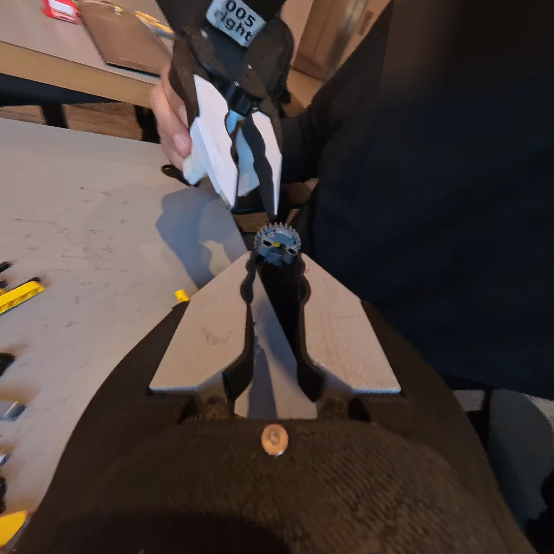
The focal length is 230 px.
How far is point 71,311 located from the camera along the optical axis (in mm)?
191

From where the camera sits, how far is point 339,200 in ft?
0.854

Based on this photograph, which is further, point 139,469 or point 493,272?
point 493,272

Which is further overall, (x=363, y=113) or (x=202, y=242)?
(x=202, y=242)

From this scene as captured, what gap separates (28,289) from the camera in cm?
18.2

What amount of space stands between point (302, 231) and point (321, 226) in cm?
3.2

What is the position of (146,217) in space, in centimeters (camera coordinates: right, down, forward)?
(-15.7, -7.1, 27.9)

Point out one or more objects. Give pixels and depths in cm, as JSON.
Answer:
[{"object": "worktop", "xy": [90, 228], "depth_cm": 24.3}]

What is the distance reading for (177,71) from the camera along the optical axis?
0.159 metres

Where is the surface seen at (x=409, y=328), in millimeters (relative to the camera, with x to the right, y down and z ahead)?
(129, 50, 227)

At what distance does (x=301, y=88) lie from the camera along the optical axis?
369.0cm

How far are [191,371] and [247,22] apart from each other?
0.854 feet

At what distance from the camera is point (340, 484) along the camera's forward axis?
0.044m

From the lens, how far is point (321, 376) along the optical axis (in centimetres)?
6.8

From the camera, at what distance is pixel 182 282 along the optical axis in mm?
244

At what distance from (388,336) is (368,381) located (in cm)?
2.0

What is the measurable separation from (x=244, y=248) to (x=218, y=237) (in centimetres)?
3.6

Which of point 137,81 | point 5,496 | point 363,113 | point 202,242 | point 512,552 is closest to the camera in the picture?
point 512,552
